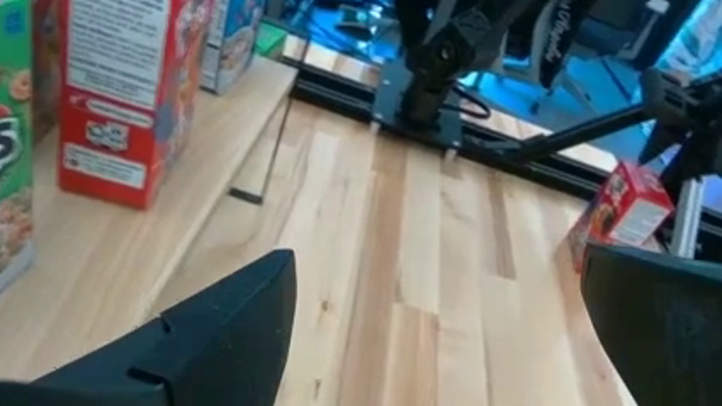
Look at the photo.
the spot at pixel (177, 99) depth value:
27.0 cm.
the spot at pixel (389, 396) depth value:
42.3 cm.
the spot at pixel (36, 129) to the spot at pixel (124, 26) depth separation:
6.5 cm.
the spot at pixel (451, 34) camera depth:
64.6 cm.
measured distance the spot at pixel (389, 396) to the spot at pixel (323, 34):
256.0 cm.
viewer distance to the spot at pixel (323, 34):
276.9 cm.
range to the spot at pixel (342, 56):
87.7 cm.
